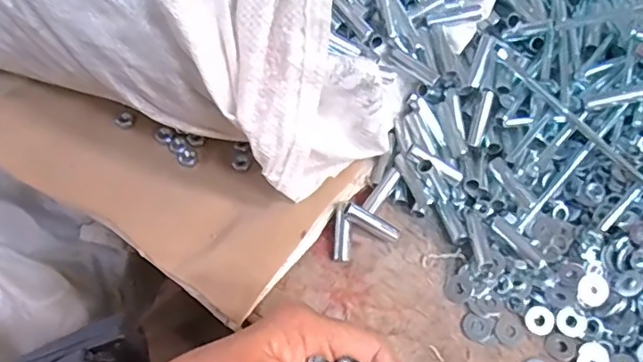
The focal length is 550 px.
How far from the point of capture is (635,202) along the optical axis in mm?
380

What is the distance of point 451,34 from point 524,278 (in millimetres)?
193

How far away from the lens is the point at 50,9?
320mm

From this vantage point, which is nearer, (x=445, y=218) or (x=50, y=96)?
(x=445, y=218)

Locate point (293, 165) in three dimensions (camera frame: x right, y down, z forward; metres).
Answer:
(-0.018, -0.010, 0.355)

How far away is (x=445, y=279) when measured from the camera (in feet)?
1.268

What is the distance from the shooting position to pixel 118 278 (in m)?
0.706

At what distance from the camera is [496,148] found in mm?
414

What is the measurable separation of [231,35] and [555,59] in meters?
0.265

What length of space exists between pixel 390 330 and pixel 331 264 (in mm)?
61

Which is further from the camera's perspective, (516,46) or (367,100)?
(516,46)

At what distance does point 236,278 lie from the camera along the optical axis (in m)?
0.377

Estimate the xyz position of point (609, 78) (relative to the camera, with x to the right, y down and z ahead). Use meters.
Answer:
(0.220, -0.078, 0.424)

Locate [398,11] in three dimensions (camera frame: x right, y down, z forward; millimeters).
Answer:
(59, -131, 427)

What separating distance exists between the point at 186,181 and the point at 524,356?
0.270 meters

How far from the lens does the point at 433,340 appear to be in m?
0.368

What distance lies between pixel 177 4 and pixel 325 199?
0.586ft

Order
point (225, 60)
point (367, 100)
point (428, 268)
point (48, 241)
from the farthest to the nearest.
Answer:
point (48, 241), point (428, 268), point (367, 100), point (225, 60)

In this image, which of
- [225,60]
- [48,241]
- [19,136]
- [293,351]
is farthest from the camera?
[48,241]

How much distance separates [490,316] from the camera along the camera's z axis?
0.372 m

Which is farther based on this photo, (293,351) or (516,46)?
(516,46)

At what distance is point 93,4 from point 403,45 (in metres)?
0.223

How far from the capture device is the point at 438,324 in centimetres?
37.4
